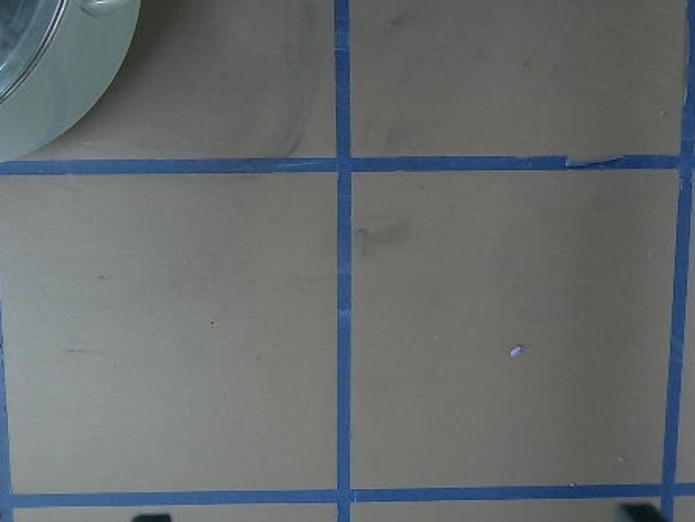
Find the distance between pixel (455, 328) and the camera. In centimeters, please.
Measured from the camera, pixel (455, 328) is 51.1 centimeters away.

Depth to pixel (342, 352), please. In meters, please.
Measured from the camera, pixel (342, 352) is 0.511 meters away.

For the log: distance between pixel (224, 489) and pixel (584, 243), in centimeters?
The distance separating pixel (224, 489) and pixel (584, 243) is roughly 31.1 centimeters.

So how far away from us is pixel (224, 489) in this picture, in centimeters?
Measured from the camera, pixel (224, 489) is 52.3 centimeters away.

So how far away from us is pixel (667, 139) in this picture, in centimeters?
Pixel (667, 139) lies at roughly 49.6 centimeters from the camera.

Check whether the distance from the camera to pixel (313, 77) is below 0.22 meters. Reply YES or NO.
NO

